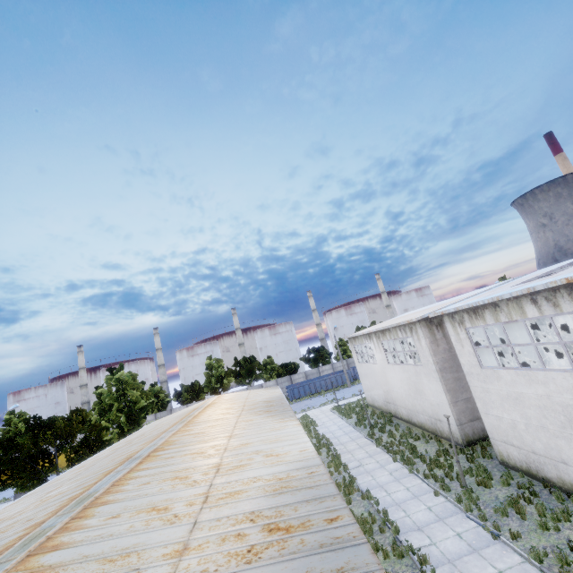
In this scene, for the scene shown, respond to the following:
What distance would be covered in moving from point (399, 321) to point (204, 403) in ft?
59.3

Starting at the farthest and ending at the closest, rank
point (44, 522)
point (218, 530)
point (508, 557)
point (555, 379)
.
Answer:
point (555, 379) → point (508, 557) → point (44, 522) → point (218, 530)

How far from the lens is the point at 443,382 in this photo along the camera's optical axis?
18.0 m

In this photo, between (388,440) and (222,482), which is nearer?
(222,482)

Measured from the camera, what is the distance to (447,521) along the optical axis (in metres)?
11.7

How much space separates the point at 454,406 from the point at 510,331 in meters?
5.60

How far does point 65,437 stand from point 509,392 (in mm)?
30878

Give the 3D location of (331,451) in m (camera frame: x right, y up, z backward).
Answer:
(3.37, -12.32, -21.38)

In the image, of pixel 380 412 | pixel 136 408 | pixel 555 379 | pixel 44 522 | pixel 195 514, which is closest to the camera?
pixel 195 514

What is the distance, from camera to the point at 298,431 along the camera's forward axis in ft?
37.4

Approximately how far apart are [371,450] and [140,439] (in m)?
15.4

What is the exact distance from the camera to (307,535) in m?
4.86

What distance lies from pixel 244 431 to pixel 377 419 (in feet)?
61.9

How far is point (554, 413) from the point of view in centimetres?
1108

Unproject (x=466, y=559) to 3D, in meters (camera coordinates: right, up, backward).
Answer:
(6.11, -9.23, -9.70)

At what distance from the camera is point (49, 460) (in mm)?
20891

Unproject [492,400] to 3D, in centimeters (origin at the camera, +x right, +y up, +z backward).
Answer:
(1012, -560, -1405)

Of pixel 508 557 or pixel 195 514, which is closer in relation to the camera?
pixel 195 514

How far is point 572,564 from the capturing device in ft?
28.1

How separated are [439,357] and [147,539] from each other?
1791 centimetres

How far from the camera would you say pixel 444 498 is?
13156 mm

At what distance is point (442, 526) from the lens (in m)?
11.4

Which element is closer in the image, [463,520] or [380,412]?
[463,520]
